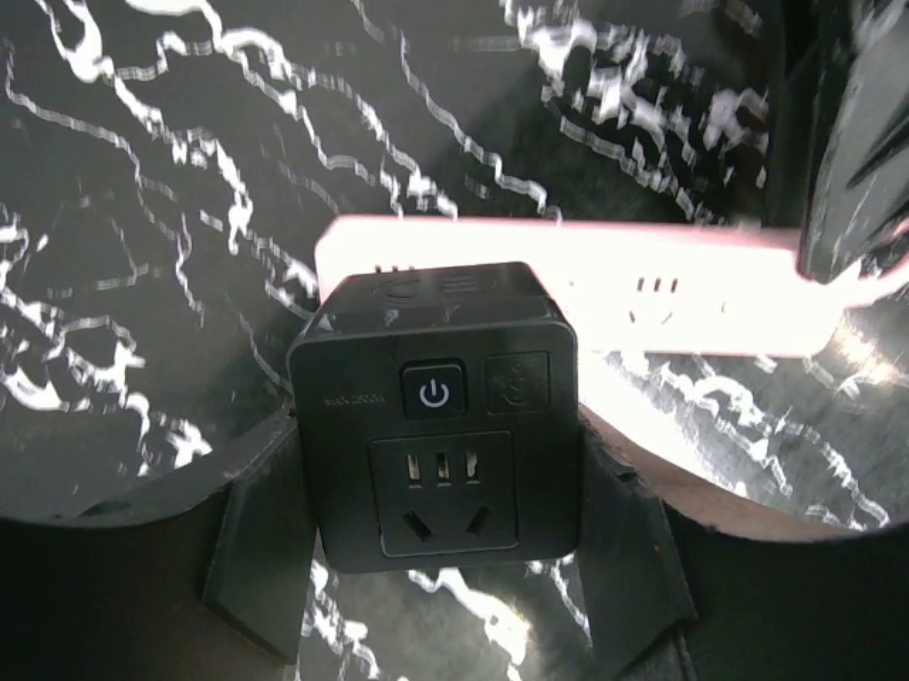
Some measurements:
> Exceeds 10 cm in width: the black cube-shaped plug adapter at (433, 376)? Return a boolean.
False
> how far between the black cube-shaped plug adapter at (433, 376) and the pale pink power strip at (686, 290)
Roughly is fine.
13 cm.
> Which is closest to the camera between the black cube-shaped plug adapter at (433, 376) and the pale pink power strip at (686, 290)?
The black cube-shaped plug adapter.
